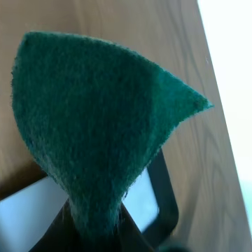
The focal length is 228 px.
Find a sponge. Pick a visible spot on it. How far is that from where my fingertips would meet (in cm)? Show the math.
Where the fingertips would meet: pixel (91, 206), depth ≈ 9.5 cm
Sponge: pixel (92, 141), depth ≈ 6.3 cm
Forward = object depth - fingertip depth = 6.3 - 9.5 = -3.2 cm
Right of the fingertips ≈ 0.0 cm
Down from the fingertips ≈ -3.0 cm
Straight-line distance = √(forward² + right² + down²) = √((-3.2)² + 0.0² + (-3.0)²) = 4.4 cm
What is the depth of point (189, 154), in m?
0.48
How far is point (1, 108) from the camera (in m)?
0.26
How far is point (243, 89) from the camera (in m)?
0.51
